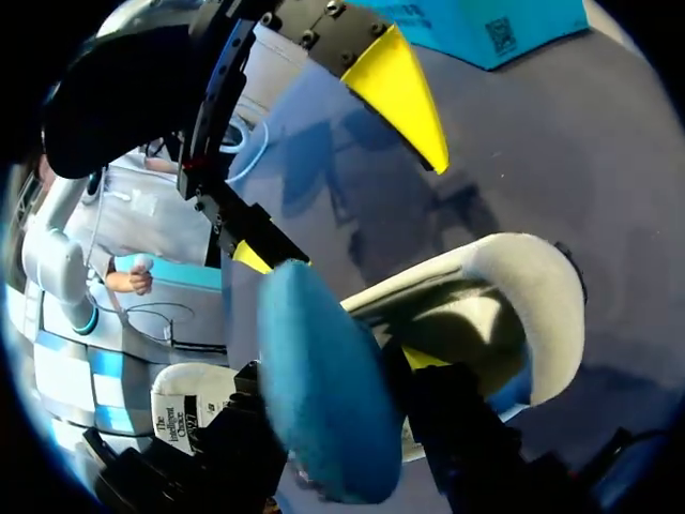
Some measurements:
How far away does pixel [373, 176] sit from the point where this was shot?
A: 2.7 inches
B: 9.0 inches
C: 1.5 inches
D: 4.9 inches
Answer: B
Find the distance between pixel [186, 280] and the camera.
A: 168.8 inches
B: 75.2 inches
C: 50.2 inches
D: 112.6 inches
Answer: B
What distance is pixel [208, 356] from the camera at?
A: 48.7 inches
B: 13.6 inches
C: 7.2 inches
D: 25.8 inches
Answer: D
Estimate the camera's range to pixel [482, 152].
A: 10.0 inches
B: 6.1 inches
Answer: B
